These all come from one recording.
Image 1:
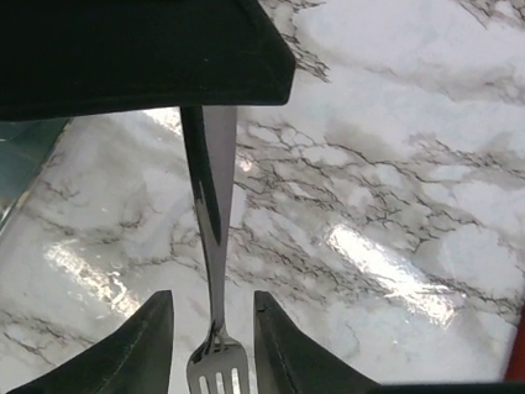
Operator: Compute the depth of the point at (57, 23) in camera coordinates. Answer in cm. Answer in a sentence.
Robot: The camera's distance to the point at (57, 23) comes out to 9.4 cm.
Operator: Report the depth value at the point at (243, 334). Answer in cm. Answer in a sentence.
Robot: Looking through the camera, the point at (243, 334) is about 35.7 cm away.
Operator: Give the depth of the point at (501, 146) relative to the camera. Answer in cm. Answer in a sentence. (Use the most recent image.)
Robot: Seen from the camera, the point at (501, 146) lies at a depth of 36.6 cm.
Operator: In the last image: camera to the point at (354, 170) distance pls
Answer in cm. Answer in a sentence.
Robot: Along the camera's viewing axis, the point at (354, 170) is 36.5 cm out.
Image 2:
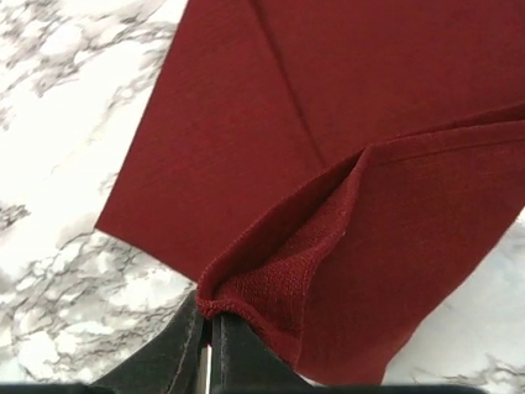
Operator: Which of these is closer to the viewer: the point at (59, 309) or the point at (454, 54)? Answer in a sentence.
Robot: Of the two, the point at (59, 309) and the point at (454, 54), the one nearest the camera is the point at (454, 54).
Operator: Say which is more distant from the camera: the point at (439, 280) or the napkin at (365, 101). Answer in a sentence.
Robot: Ranking the point at (439, 280) and the napkin at (365, 101) by depth, the farther comes out as the napkin at (365, 101).
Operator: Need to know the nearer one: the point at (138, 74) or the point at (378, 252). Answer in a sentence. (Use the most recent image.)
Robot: Of the two, the point at (138, 74) and the point at (378, 252), the one nearest the camera is the point at (378, 252).
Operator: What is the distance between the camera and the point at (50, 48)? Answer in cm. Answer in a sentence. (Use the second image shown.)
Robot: The camera's distance to the point at (50, 48) comes out to 41.7 cm.
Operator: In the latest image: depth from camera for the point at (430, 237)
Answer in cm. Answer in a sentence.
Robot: The estimated depth of the point at (430, 237) from the camera is 20.2 cm.
